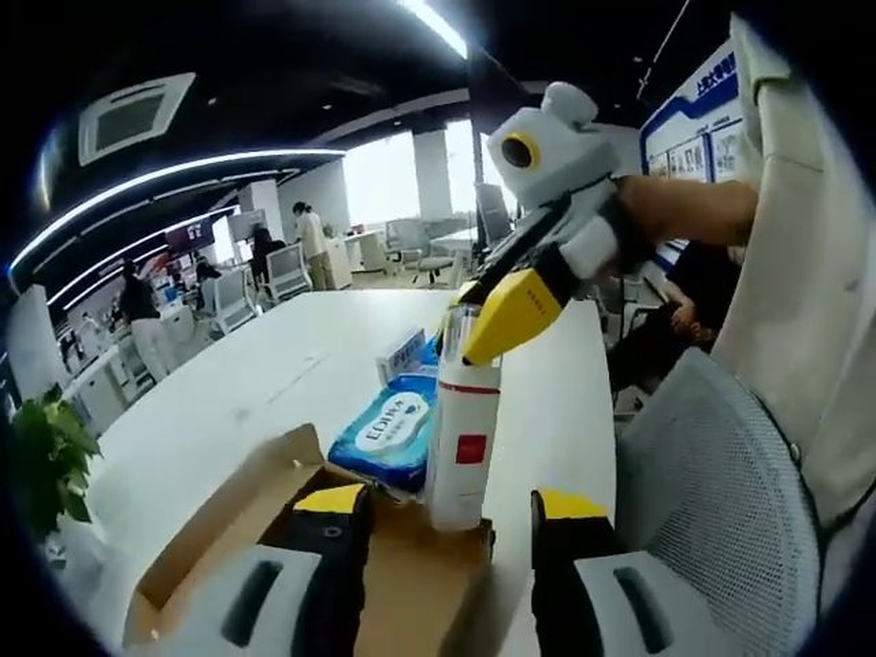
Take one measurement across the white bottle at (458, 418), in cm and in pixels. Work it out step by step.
Physical size ≈ 2.8 cm
Endpoints: (435, 415), (495, 423)
Apparent size = √((495 - 435)² + (423 - 415)²) = 61 px
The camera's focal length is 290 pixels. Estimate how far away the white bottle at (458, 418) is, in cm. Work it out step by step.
Depth = focal length · physical size / apparent size = 290 · 2.8 / 61 = 13.3 cm
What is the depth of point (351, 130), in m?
3.394
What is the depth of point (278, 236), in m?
4.747
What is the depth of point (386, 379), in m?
0.448
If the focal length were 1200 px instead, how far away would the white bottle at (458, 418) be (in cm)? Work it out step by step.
Depth = focal length · physical size / apparent size = 1200 · 2.8 / 61 = 55.1 cm
